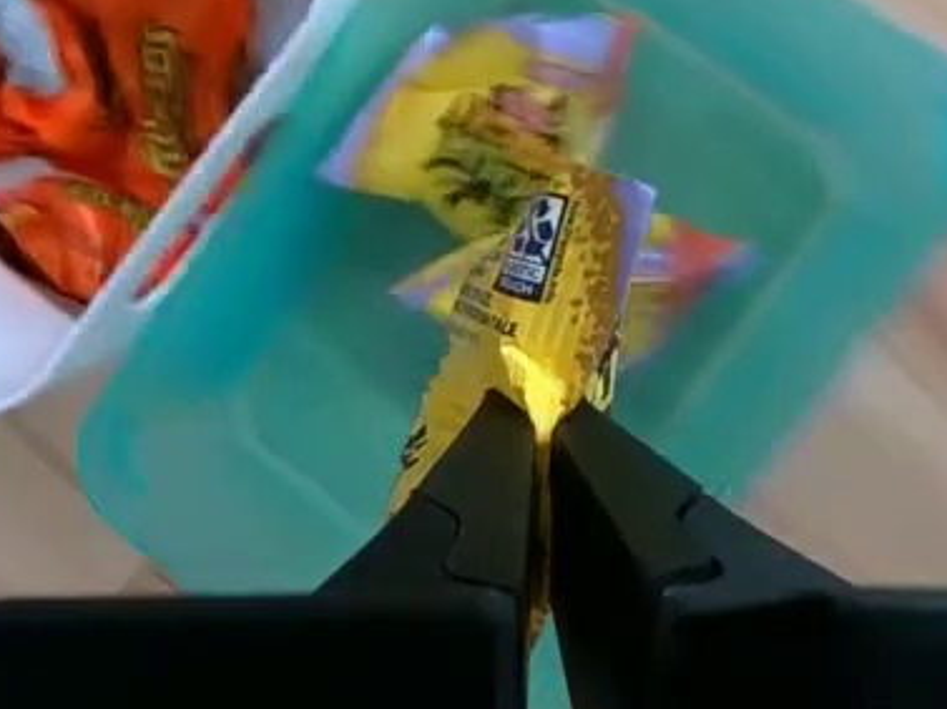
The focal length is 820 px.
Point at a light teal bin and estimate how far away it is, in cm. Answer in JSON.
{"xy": [805, 129], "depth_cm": 22.2}
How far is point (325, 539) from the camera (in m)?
0.248
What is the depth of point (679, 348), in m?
0.228
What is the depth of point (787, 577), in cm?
6.1
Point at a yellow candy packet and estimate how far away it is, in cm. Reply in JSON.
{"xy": [496, 99], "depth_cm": 19.8}
